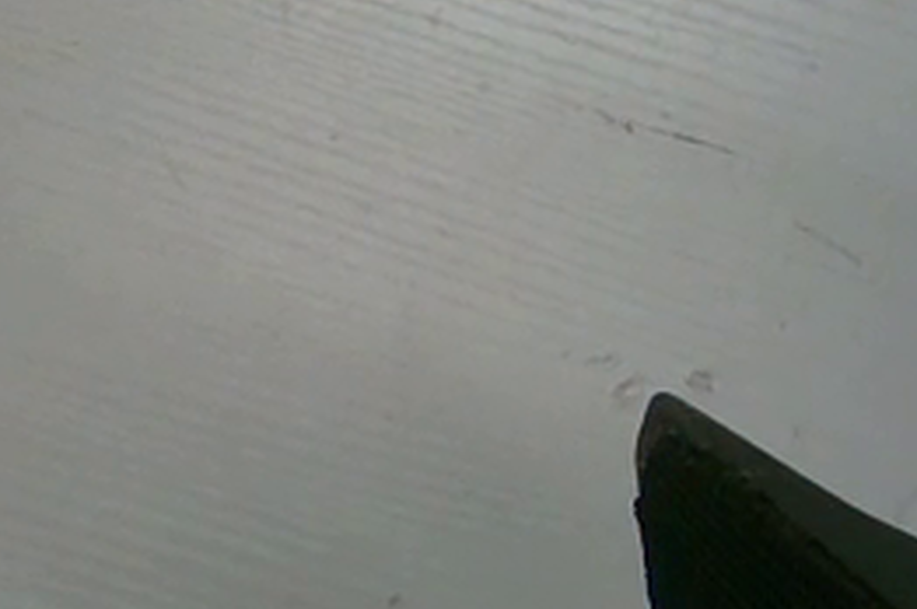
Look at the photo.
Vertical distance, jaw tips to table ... 151mm
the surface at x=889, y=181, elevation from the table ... 0mm
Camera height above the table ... 300mm
